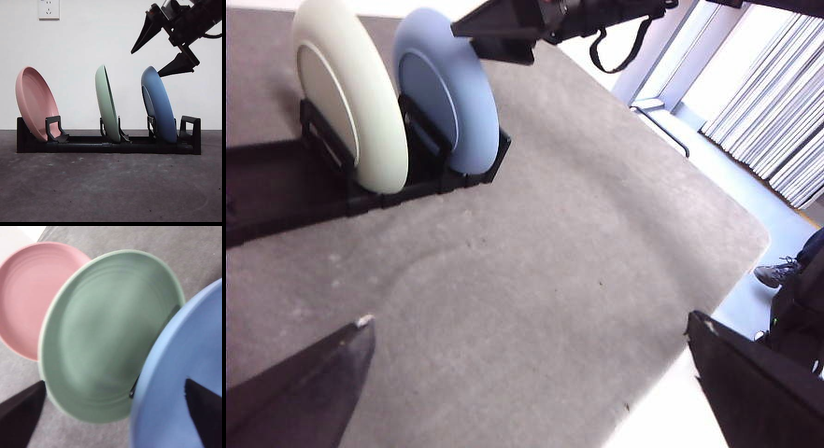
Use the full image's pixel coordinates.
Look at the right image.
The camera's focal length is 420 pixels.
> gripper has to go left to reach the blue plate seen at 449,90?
Yes.
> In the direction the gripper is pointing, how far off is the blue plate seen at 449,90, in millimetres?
357 millimetres.
